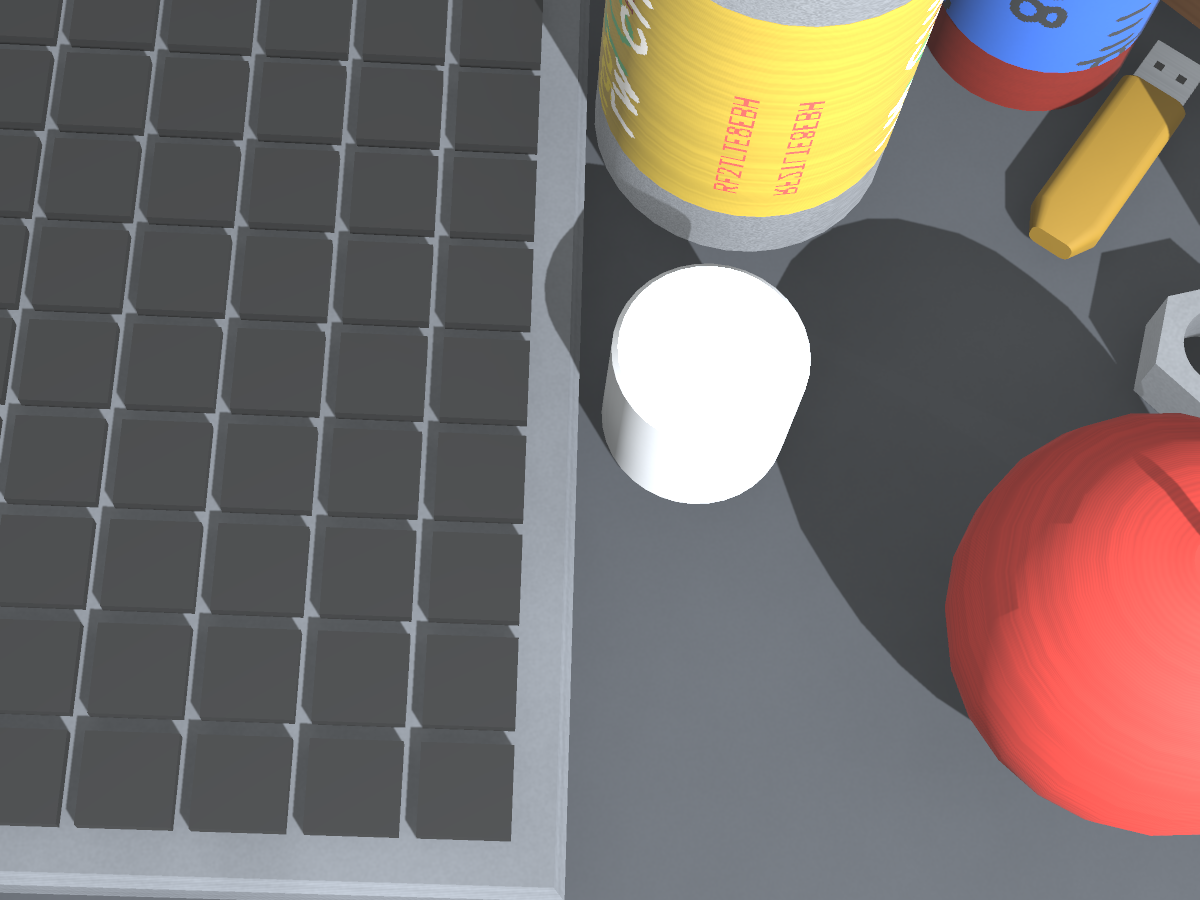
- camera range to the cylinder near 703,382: 33.9 cm
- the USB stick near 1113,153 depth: 38.8 cm
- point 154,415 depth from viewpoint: 35.1 cm
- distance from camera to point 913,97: 40.0 cm
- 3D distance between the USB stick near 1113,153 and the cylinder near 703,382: 10.9 cm
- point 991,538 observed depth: 31.7 cm
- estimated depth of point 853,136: 35.1 cm
